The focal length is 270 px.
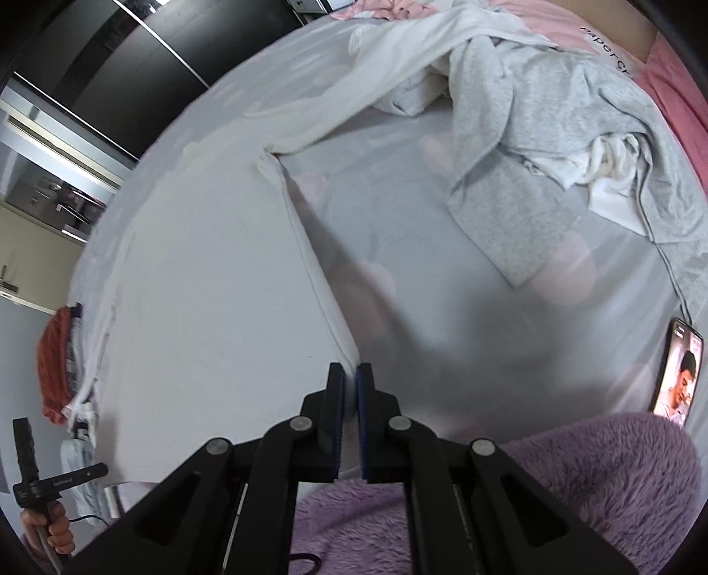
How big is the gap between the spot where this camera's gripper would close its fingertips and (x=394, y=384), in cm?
8.6

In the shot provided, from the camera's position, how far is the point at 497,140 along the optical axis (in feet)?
0.572

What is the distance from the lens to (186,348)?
29.2cm

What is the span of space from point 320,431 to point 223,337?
23.4 cm

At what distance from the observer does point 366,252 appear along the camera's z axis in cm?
24.0

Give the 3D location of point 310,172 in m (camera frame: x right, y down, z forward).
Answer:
(-0.047, -0.148, 0.293)

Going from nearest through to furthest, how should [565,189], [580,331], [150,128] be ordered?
[580,331], [565,189], [150,128]

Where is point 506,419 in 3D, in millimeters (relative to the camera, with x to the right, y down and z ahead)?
(116, 90, 164)

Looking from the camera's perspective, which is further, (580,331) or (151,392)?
(151,392)

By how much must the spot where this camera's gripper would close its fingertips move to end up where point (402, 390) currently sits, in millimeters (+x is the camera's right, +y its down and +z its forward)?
(38, 34, 70)

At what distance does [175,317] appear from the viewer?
315mm

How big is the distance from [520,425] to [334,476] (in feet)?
0.546

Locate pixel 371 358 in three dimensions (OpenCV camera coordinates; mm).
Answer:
(17, 48, 214)

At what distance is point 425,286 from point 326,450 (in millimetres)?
166

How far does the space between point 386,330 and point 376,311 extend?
1.8 cm

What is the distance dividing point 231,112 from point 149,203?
27.3 cm

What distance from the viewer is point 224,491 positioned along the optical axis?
0.053 meters

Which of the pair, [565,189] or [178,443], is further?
[178,443]

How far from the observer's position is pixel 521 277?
185mm

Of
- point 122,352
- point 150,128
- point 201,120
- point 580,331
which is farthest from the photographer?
point 150,128

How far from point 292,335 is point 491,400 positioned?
17.8cm

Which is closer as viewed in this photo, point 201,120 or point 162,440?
point 162,440

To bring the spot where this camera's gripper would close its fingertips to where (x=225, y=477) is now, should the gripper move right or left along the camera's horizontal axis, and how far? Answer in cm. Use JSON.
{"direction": "left", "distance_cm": 3.6}

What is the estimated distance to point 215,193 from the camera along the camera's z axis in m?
0.354

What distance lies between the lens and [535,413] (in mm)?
156

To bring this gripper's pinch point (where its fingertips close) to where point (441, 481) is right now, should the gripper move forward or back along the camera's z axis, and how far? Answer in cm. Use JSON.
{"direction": "back", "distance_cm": 7.5}

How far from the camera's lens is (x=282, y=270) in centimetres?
26.6
